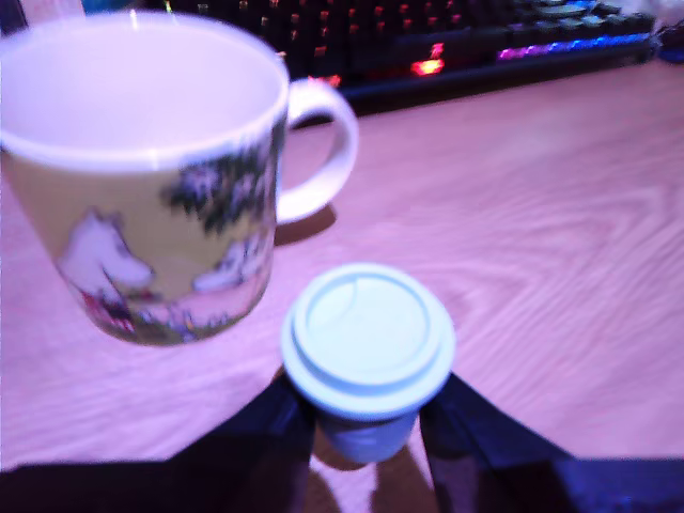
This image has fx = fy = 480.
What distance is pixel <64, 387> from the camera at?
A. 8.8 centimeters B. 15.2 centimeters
B.
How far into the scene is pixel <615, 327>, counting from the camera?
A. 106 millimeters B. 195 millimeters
B.
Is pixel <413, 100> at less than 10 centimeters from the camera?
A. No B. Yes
A.
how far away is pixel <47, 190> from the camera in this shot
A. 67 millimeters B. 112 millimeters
B.
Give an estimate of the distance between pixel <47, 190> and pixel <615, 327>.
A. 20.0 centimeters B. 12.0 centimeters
A.
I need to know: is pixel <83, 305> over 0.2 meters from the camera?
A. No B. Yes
A.
